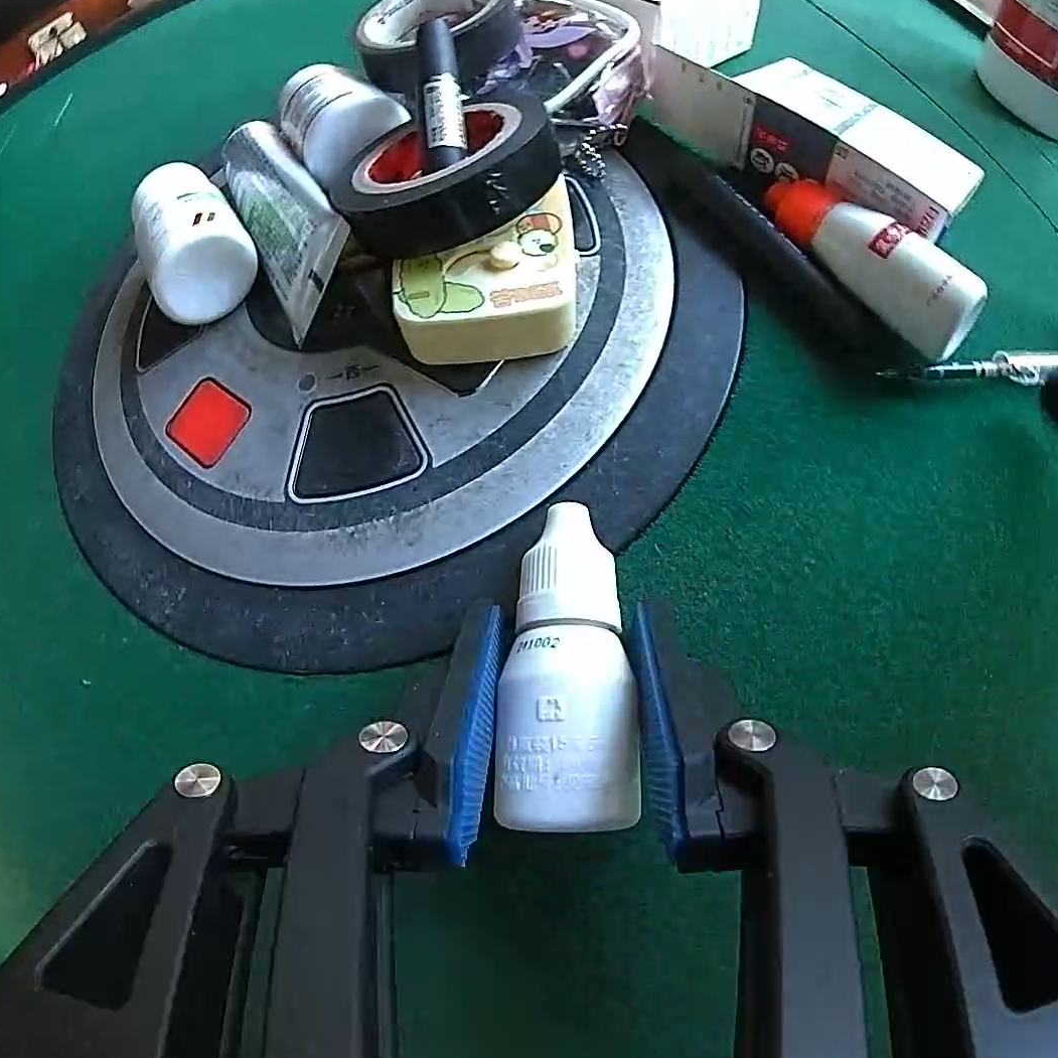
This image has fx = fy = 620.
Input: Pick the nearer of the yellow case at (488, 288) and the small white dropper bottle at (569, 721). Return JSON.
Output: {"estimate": "small white dropper bottle"}
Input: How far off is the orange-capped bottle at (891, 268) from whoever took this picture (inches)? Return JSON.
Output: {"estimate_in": 5.4}
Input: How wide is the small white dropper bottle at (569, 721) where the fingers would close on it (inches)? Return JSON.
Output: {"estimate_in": 0.9}
